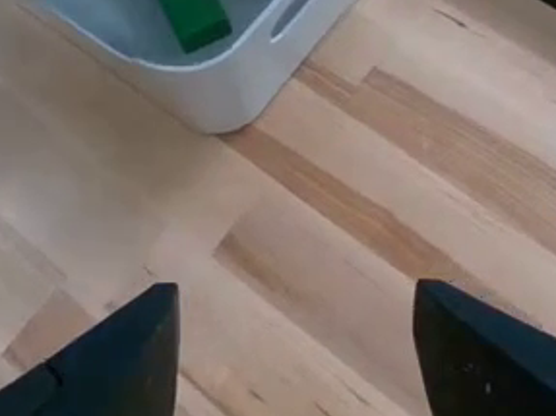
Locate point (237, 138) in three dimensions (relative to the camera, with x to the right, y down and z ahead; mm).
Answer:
(-19, -32, 288)

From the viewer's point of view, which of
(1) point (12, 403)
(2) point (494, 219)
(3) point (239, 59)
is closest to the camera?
(1) point (12, 403)

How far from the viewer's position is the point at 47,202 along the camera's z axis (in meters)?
0.28

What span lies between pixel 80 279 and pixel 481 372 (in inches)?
8.79

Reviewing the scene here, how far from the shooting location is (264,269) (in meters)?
0.27

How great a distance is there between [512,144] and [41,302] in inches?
8.62

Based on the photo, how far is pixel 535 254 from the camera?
0.884ft

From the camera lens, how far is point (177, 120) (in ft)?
0.96

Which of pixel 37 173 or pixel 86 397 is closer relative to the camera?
pixel 86 397

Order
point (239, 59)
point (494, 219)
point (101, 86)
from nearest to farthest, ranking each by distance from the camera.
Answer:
point (239, 59) → point (494, 219) → point (101, 86)

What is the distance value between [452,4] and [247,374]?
7.63 inches

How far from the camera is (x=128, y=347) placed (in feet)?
0.26

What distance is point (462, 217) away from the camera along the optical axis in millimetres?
274

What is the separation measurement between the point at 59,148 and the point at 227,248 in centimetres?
9.5

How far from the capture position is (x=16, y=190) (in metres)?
0.29

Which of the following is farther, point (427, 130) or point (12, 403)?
point (427, 130)

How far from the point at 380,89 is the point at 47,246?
6.60 inches

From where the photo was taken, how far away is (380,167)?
28.2cm

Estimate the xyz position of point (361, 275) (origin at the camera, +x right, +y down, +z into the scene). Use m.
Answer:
(0.035, 0.029, 0.270)

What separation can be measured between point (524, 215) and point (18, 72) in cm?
24.4

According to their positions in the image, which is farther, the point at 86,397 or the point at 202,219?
the point at 202,219

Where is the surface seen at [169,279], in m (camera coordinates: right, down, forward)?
(-0.048, 0.031, 0.273)

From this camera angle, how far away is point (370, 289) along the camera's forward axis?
0.27m
